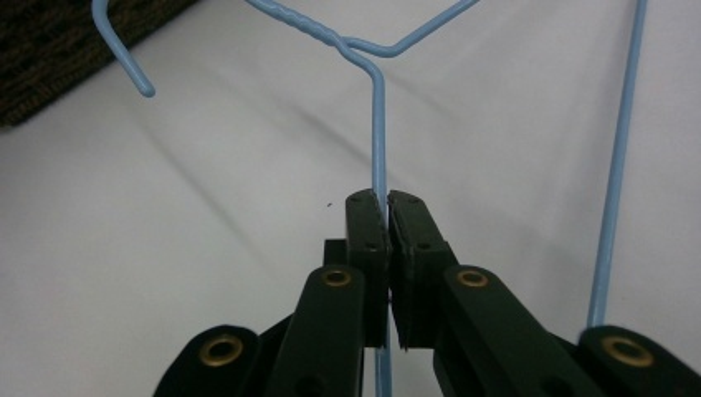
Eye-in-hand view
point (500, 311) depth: 0.059 m
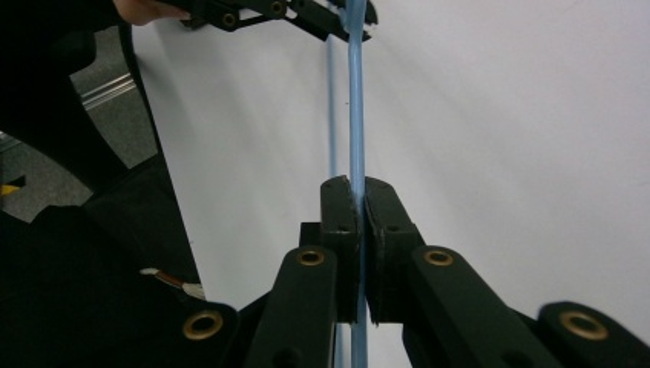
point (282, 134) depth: 0.272 m
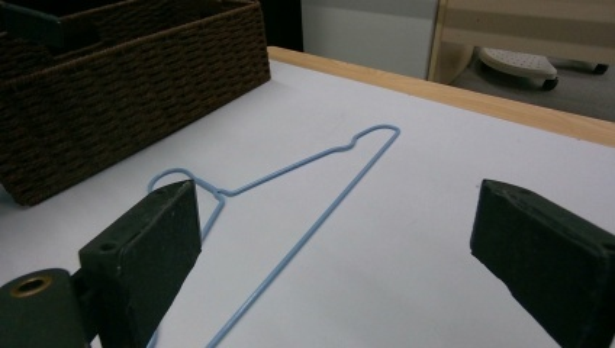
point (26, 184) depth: 0.330 m
